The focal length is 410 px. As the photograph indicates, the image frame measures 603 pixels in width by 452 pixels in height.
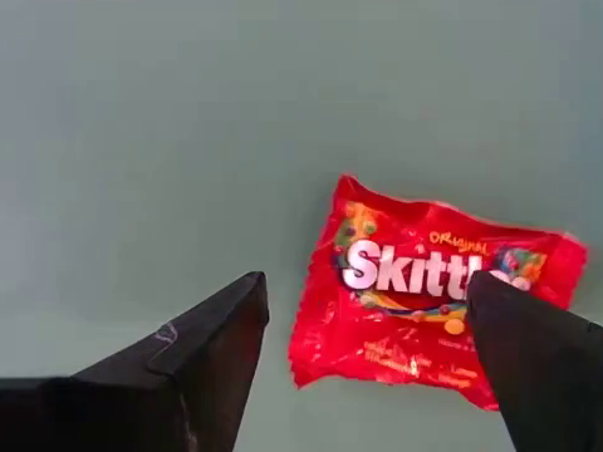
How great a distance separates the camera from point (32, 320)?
5.63 inches

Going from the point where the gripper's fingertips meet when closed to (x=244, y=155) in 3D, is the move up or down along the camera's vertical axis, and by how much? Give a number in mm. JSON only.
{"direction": "up", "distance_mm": 41}

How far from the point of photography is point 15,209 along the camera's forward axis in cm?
13.5

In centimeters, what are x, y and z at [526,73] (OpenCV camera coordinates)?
(6.8, -4.6, 11.7)

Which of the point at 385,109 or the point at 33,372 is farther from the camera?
the point at 33,372

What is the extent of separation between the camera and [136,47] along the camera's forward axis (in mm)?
123

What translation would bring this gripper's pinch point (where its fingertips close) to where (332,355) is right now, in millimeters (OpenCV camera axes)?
(-10, 23, 23)

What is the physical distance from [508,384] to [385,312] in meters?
0.05

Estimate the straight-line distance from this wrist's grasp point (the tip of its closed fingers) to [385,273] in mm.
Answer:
21

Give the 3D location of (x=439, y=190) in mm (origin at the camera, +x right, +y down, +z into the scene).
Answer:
(44, -11, 126)

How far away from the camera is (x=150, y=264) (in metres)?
0.14

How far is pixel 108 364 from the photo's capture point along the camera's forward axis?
0.06m

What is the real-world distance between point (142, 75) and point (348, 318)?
0.317 feet

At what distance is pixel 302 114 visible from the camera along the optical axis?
0.12 meters

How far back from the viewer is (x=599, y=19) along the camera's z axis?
11.3 centimetres

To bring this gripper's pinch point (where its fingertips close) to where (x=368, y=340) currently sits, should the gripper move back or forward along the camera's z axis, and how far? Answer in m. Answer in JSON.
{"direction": "forward", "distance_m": 0.022}

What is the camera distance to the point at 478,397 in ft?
0.43

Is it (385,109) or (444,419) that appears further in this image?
(444,419)

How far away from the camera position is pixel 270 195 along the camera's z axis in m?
0.13

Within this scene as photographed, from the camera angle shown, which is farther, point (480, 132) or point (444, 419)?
point (444, 419)

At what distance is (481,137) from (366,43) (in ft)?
0.15

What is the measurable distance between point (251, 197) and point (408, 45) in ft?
0.22

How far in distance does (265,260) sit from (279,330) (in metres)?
0.03

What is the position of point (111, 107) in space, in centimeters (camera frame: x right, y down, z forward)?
(-5.7, -3.6, 12.7)

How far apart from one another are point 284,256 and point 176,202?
0.04 m
